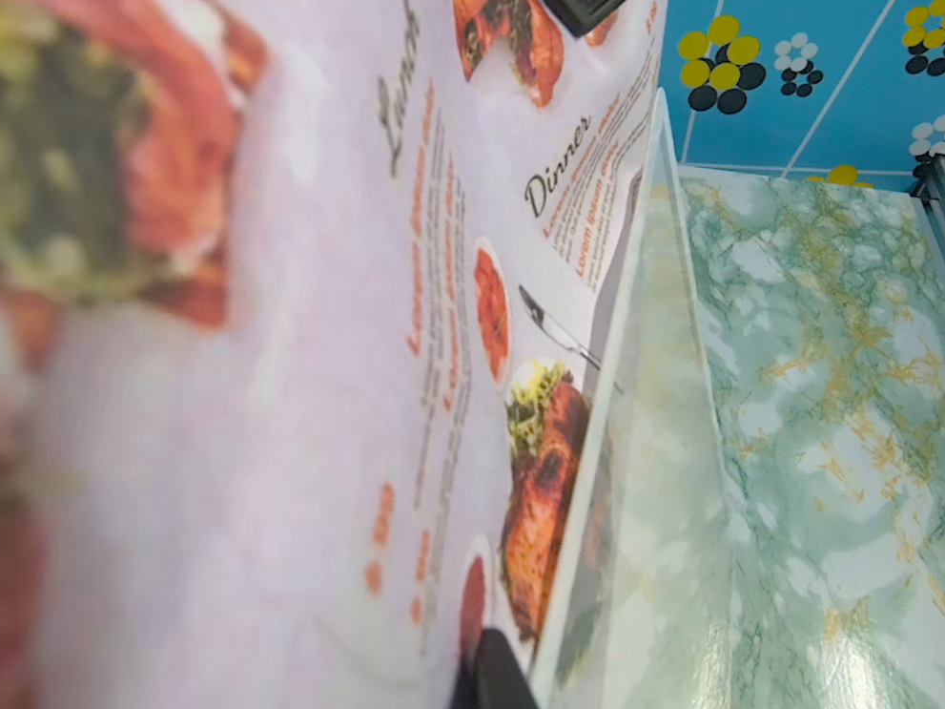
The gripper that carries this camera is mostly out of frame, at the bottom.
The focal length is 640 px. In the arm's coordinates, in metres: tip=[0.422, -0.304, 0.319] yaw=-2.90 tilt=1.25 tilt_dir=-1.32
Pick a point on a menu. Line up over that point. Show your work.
Menu: at (53, 158)
Where the gripper would land: (412, 663)
Gap right in the image: about -0.022 m
Gap up in the image: about 0.008 m
Image right, in the arm's axes = (cos(yaw), sin(yaw)) = (cos(-2.90), sin(-2.90)) = (-0.971, -0.239)
Image up, in the arm's axes = (-sin(yaw), cos(yaw)) = (0.239, -0.971)
Move = gap right * image right + gap up * image up = -0.022 * (-0.971, -0.239) + 0.008 * (0.239, -0.971) = (0.023, -0.003) m
Goal = tip + move = (0.422, -0.304) + (0.023, -0.003) = (0.445, -0.307) m
Length of the move = sqrt(0.023^2 + (-0.003)^2) = 0.023 m
Lined up to begin with (within 0.02 m)? 0.023 >= 0.02, so no
